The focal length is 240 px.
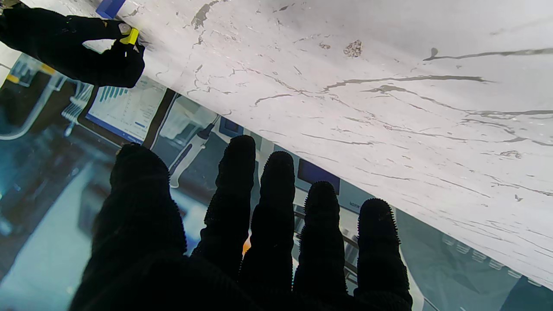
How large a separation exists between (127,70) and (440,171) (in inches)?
16.01

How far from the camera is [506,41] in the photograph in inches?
3.31

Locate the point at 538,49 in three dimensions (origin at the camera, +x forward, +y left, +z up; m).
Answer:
(0.081, -0.095, 0.040)

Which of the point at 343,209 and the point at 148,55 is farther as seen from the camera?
the point at 343,209

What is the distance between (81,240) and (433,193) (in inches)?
35.65

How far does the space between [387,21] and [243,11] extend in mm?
94

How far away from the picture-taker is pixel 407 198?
13.81 inches

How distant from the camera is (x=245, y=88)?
29.3 centimetres

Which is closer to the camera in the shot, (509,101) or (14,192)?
(509,101)

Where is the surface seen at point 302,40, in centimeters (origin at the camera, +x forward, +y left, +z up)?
(14.8, -2.2, 7.7)

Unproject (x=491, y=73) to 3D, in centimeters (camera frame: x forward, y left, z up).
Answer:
(9.9, -9.5, 3.8)

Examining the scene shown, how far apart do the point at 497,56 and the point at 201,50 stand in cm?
24.8

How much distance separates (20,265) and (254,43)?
1.006 meters

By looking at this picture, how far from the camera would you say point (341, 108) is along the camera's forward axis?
0.202 m

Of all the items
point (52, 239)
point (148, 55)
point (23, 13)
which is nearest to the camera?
point (23, 13)

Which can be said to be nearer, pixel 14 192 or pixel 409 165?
pixel 409 165

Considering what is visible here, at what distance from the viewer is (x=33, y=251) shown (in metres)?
0.717

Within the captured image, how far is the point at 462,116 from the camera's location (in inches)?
5.21

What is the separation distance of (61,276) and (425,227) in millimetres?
1039

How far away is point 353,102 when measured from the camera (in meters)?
0.183

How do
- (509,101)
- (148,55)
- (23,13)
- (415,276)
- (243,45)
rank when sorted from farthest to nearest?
(415,276)
(148,55)
(23,13)
(243,45)
(509,101)

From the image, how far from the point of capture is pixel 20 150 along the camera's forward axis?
82.3 centimetres

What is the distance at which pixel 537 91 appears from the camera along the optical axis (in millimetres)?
95
